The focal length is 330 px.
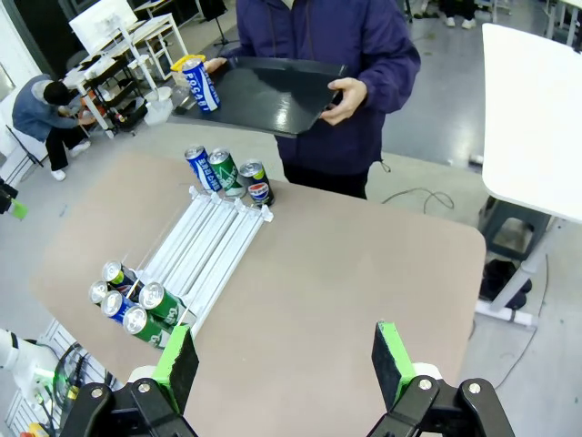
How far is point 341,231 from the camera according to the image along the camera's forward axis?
689 millimetres

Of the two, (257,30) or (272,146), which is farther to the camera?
(272,146)

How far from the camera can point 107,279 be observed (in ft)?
1.946

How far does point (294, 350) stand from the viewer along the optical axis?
568mm

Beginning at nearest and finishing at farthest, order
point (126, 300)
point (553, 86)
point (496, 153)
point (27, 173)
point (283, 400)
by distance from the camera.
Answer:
point (283, 400) → point (126, 300) → point (496, 153) → point (553, 86) → point (27, 173)

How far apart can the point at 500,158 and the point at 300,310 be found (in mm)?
626

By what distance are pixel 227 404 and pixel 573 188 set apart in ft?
3.061

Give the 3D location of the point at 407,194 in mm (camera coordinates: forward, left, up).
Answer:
(1793, -657, 185)

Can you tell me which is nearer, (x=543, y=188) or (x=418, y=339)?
(x=418, y=339)

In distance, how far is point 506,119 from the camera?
790 mm

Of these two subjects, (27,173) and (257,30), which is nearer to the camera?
(257,30)

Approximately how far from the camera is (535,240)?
1.196 meters

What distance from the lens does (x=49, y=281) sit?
812 mm

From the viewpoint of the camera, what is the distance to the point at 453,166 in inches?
72.33

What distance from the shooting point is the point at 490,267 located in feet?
4.526

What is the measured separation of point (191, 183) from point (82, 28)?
2.462m

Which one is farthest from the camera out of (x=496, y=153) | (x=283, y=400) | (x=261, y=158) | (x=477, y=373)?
(x=261, y=158)

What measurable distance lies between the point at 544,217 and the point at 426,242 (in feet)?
3.076

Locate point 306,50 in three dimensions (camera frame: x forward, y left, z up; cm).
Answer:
(69.7, -3.3, 41.1)

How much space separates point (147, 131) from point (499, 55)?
2.722 m

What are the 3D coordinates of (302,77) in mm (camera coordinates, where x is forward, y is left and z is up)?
(693, -24, 335)

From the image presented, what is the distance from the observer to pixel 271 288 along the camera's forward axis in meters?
0.652

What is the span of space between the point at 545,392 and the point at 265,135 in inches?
91.39
